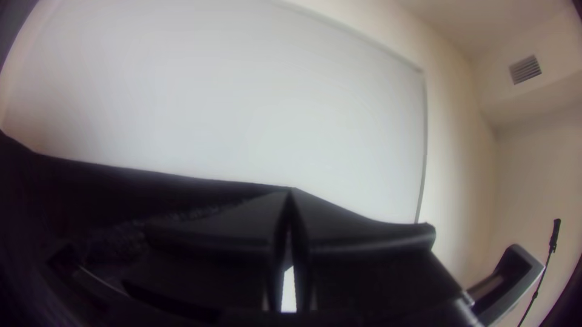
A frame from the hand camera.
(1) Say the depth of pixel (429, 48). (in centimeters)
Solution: About 77.6 centimeters.
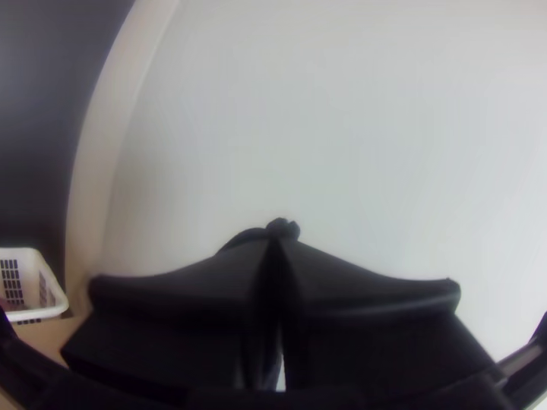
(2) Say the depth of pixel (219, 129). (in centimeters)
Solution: About 61.1 centimeters.
